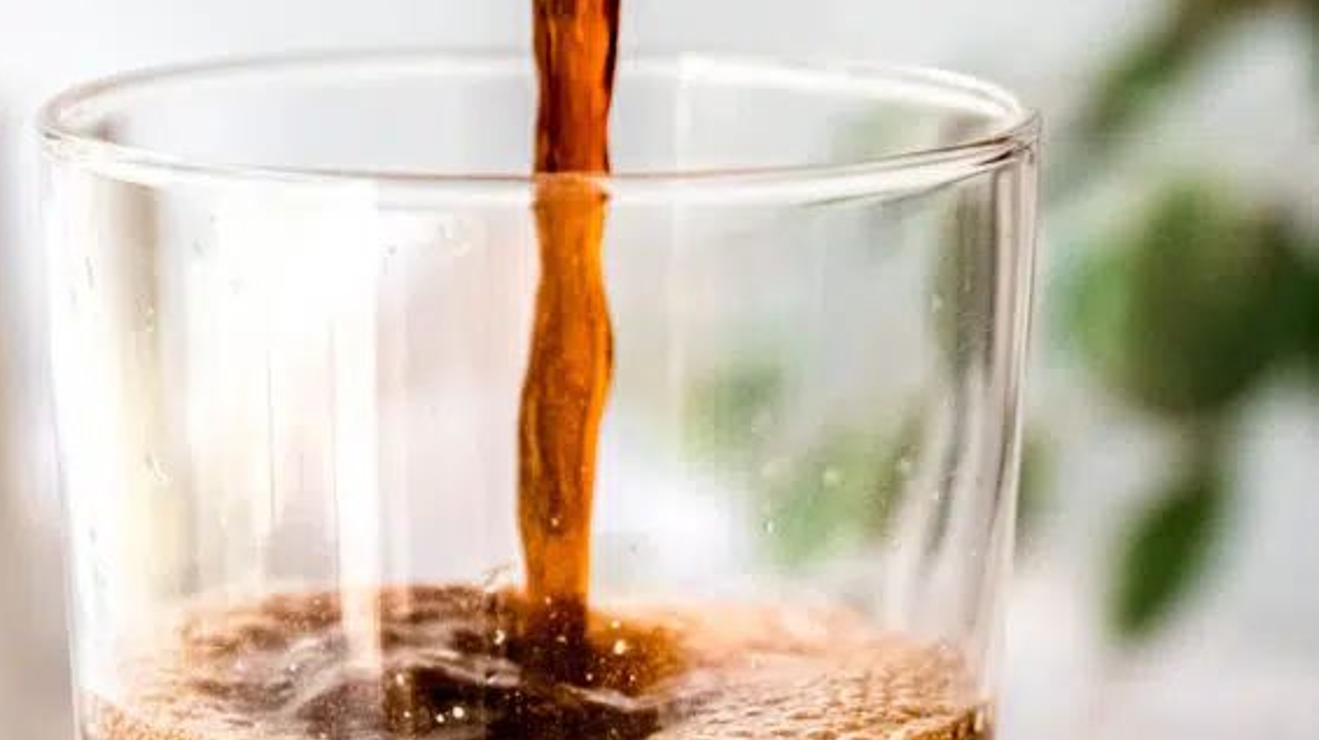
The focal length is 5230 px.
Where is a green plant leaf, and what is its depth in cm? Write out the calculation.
Location: (1170, 545)
Opposite edges: (1121, 638), (1219, 447)
Span in the image = sqrt((1219 - 1121)**2 + (638 - 447)**2) = 215 px
Actual span ~ 3.3 cm
Distance = focal length * actual span / span in the image = 5230 * 3.3 / 215 = 80.3 cm
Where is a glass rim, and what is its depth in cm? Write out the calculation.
Location: (738, 71)
Opposite edges: (36, 122), (1040, 129)
Span in the image = sqrt((1040 - 36)**2 + (129 - 122)**2) = 1004 px
Actual span ~ 8.3 cm
Distance = focal length * actual span / span in the image = 5230 * 8.3 / 1004 = 43.2 cm
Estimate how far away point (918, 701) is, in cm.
43.0
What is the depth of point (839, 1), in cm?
86.9
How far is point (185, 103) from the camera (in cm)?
45.8
